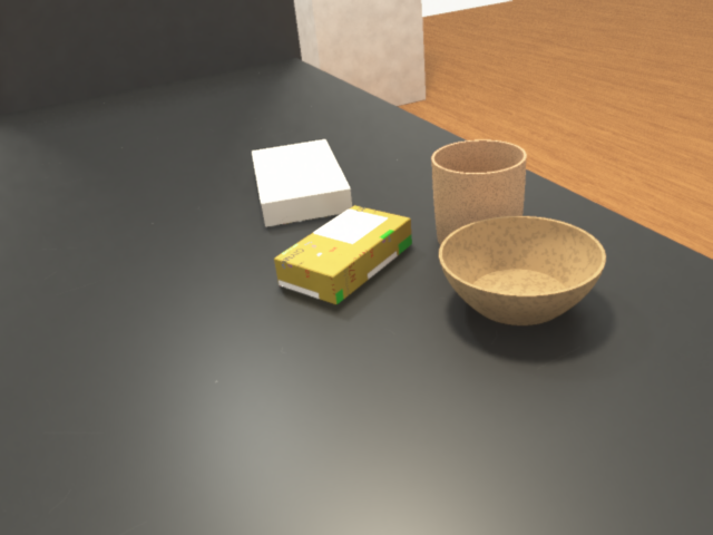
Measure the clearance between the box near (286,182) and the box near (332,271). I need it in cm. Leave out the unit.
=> 4
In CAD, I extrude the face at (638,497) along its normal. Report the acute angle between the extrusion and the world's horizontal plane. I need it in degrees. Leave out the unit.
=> 90
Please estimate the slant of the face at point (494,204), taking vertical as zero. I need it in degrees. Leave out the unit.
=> 1
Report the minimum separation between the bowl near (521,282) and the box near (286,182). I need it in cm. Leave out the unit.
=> 16
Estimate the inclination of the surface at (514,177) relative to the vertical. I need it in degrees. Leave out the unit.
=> 1
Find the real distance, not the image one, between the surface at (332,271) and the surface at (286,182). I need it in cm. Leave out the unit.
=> 20
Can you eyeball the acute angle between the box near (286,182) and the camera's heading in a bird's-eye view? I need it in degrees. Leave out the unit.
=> 8
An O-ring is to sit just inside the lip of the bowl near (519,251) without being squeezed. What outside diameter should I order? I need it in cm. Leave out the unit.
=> 11
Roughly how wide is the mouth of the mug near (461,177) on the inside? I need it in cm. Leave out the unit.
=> 8
